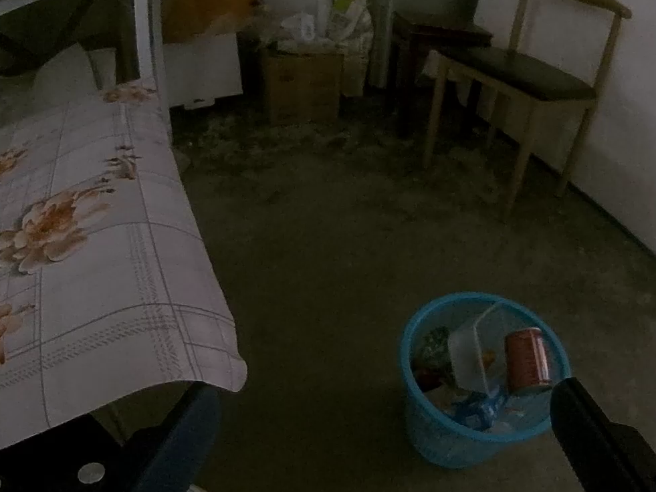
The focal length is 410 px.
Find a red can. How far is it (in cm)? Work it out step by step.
Pixel: (527, 359)
Endpoints: (506, 363), (547, 356)
Size in the image = √((547 − 506)² + (363 − 356)²) = 42 px
Actual size ≈ 5.4 cm
Distance = focal length × actual size ÷ size in the image = 410 × 5.4 ÷ 42 = 52.7 cm
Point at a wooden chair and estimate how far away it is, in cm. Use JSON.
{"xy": [537, 75], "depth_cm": 94.1}
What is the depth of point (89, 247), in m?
0.241
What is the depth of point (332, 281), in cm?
86.5
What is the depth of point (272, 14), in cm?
148.3
